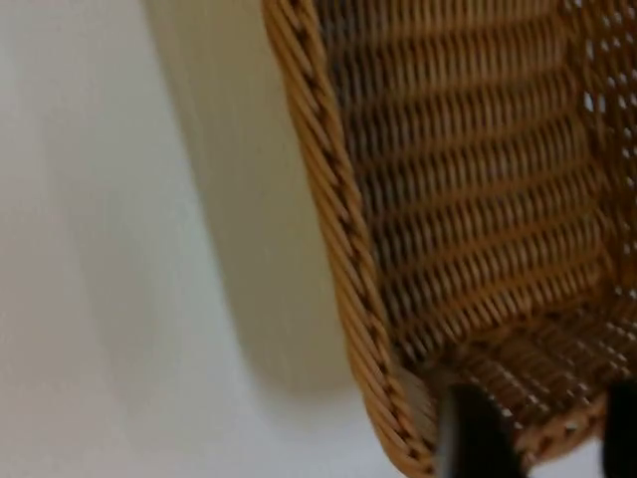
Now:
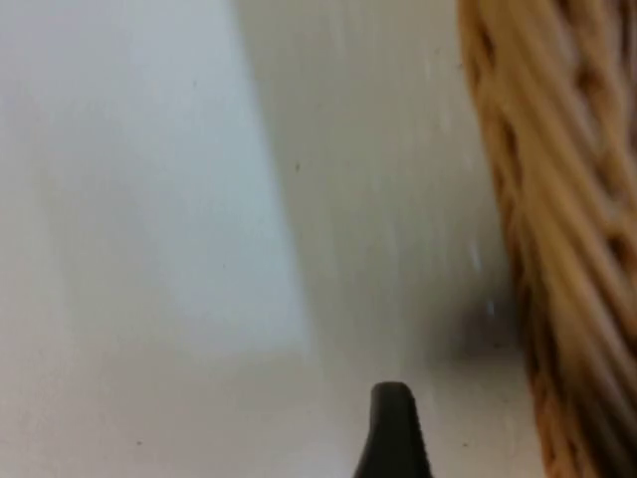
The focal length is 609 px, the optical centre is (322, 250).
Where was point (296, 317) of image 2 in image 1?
[154, 63]
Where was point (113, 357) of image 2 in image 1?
[41, 73]
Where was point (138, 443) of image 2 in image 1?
[57, 127]
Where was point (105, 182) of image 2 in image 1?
out of view
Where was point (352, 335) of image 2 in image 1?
[190, 78]
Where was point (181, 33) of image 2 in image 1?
out of view
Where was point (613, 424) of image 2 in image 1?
on the gripper
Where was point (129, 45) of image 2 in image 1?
out of view
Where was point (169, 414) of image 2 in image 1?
[76, 112]
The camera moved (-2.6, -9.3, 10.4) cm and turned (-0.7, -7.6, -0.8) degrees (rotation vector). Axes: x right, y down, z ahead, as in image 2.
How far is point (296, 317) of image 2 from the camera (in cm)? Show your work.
Match in image 1: (154, 63)
Lens distortion: small
Without the rotation = (154, 63) rotated by (0.7, 7.6, 0.8) degrees = (240, 58)
Parallax in y = 58 − 317 = -259 px
Pixels from centre = 58 − 250 = -192 px
Depth = (focal length × move down − pixels from centre × move ahead) / parallax = (609 × (-9.3) − (-192) × 10.4) / (-259) = (-5663.7 − (-1996.8)) / (-259) = -3666.9 / (-259) = 14.2 cm
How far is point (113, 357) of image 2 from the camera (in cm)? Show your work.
Match in image 1: (41, 73)
Lens distortion: small
Without the rotation = (41, 73) rotated by (0.7, 7.6, 0.8) degrees = (135, 71)
Parallax in y = 71 − 357 = -286 px
Pixels from centre = 71 − 250 = -179 px
Depth = (focal length × move down − pixels from centre × move ahead) / parallax = (609 × (-9.3) − (-179) × 10.4) / (-286) = (-5663.7 − (-1861.6)) / (-286) = -3802.1 / (-286) = 13.3 cm
